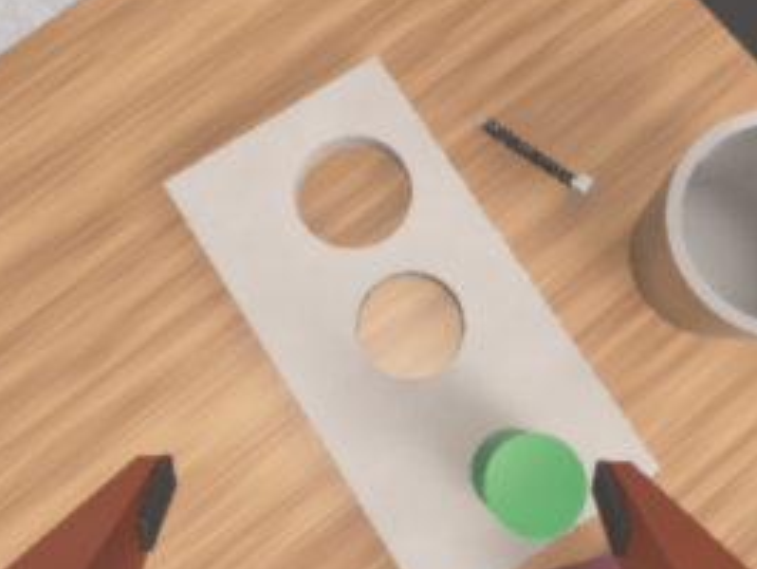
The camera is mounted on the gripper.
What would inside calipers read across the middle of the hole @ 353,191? roughly 3.9 cm
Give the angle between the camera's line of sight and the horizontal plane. roughly 80°
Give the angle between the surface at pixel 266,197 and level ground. roughly 0°
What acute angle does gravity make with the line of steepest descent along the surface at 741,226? roughly 90°
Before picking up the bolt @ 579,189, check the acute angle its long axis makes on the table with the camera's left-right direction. roughly 36°
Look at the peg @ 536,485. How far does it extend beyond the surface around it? roughly 3.5 cm
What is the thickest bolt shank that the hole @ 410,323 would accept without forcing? roughly 3.5 cm
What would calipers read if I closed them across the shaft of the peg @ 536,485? roughly 2.7 cm
